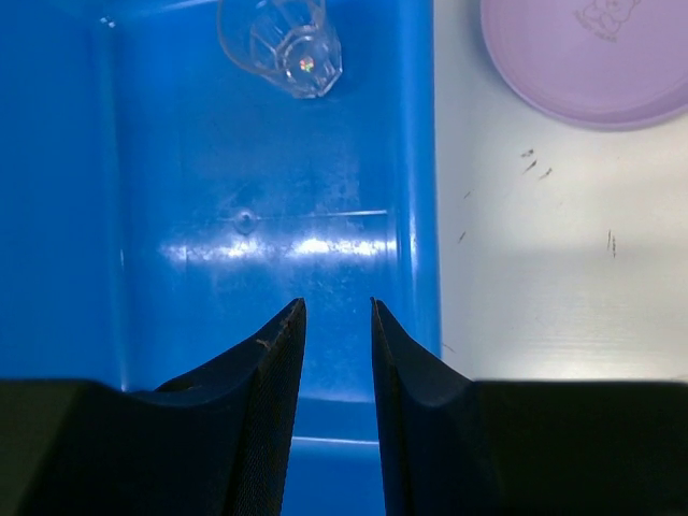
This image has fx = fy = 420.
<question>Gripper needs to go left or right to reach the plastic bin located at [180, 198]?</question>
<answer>left</answer>
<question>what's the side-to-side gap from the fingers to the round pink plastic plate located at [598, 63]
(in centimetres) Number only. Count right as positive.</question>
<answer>+20.0</answer>
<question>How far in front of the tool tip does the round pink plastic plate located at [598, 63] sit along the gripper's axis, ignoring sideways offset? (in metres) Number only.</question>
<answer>0.252</answer>
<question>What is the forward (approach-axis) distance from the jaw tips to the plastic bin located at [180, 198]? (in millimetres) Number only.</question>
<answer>234</answer>
